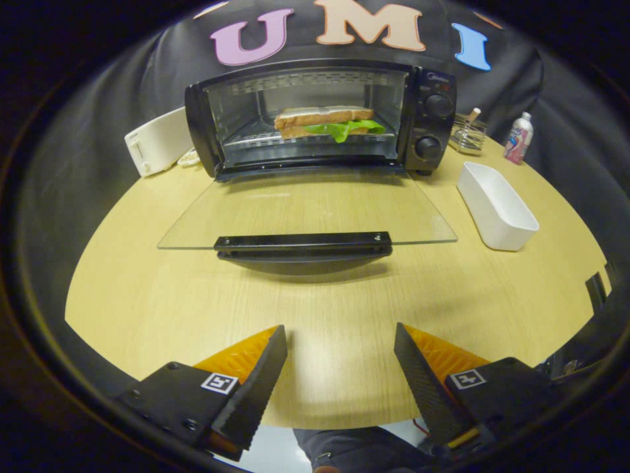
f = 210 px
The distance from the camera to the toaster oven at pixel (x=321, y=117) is 229 millimeters.
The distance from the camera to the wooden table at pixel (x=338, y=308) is 172 millimeters.
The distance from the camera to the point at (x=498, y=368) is 49 millimeters.
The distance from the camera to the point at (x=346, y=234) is 151 millimeters.
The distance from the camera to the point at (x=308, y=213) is 246 millimeters.
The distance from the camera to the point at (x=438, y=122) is 203 millimeters.
